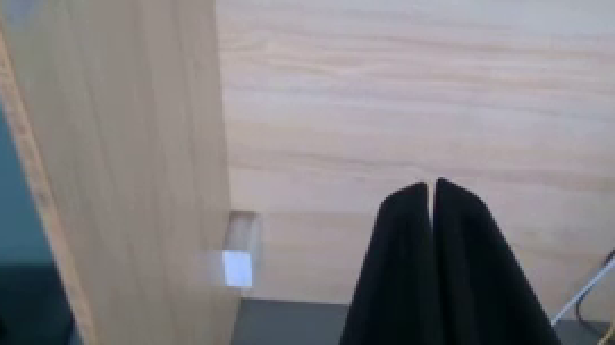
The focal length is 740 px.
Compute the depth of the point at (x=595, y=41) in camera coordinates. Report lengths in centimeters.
Around 91.8 cm.
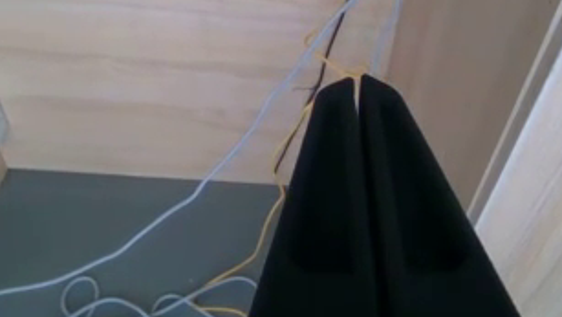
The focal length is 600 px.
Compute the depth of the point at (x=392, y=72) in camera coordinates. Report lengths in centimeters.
Around 94.9 cm.
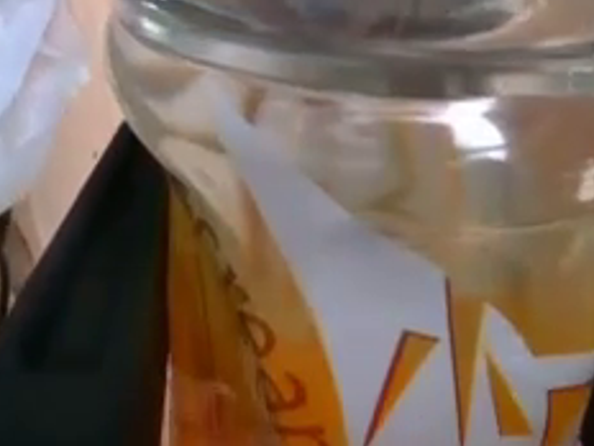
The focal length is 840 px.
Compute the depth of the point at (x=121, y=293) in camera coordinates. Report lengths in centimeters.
Around 8.7 cm.
